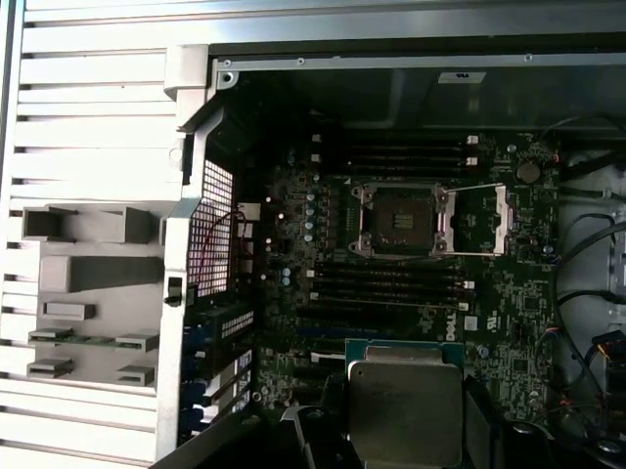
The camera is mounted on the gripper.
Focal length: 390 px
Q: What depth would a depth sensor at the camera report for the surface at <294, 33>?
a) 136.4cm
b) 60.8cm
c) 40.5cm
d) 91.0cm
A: c) 40.5cm
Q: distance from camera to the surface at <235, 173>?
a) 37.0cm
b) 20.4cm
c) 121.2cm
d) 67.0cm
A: a) 37.0cm
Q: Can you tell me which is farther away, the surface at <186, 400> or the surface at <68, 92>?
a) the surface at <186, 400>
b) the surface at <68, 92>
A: b) the surface at <68, 92>
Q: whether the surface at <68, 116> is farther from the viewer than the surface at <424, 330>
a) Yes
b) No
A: a) Yes
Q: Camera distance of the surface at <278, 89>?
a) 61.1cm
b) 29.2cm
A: b) 29.2cm
